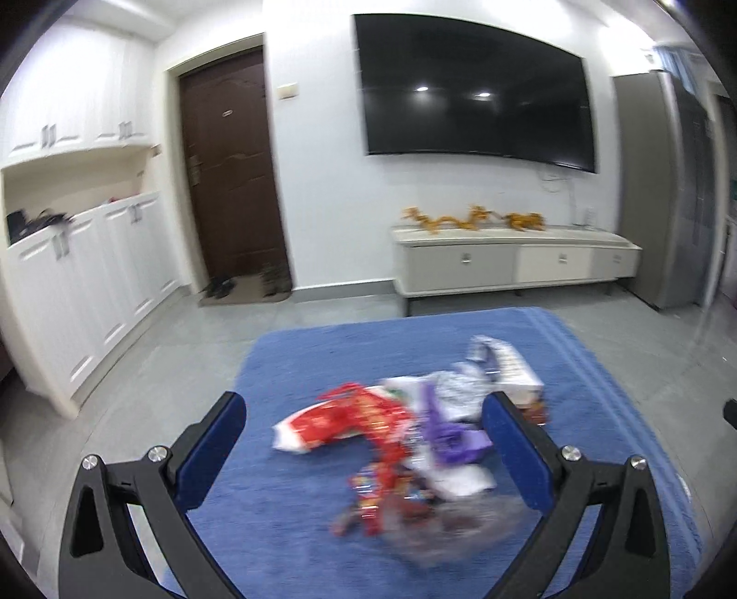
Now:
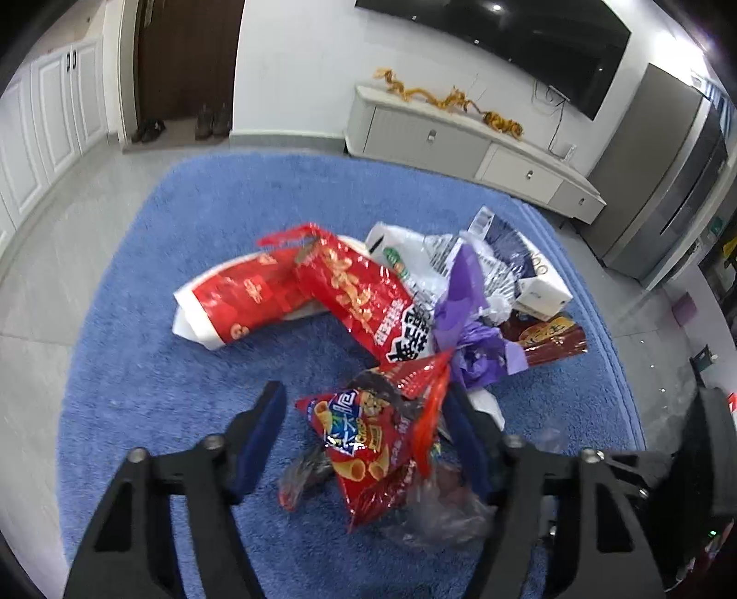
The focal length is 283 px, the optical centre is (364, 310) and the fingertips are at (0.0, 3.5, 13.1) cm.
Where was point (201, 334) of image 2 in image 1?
[291, 447]
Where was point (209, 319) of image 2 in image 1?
[296, 439]
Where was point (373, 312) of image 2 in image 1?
[388, 429]
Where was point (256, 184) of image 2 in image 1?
[318, 352]
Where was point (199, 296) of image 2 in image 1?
[289, 427]
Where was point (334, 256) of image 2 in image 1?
[364, 400]
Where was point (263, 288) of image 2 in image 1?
[327, 421]
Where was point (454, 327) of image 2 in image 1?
[430, 431]
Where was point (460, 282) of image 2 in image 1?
[426, 404]
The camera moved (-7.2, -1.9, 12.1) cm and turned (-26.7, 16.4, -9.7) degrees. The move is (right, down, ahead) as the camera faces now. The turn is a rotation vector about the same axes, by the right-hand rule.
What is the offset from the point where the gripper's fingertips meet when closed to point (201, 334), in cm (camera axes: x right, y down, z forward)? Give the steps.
In image 1: (291, 447)
Lens distortion: too large to triangulate
Depth by eye ≈ 14.0 cm
Right of the camera ≈ -9.2 cm
Down from the camera ≈ 1.3 cm
Offset = (right, down, depth) − fingertips = (-9.2, 1.3, 14.0) − (0.0, 3.5, 13.1) = (-9.2, -2.2, 0.9) cm
Between the fingers? no
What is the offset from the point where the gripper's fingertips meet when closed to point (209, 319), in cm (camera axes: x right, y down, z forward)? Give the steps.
In image 1: (296, 439)
Lens distortion: too large to triangulate
Depth by eye ≈ 14.2 cm
Right of the camera ≈ -8.7 cm
Down from the camera ≈ 0.5 cm
Offset = (right, down, depth) − fingertips = (-8.7, 0.5, 14.2) − (0.0, 3.5, 13.1) = (-8.7, -3.0, 1.1) cm
Between the fingers? no
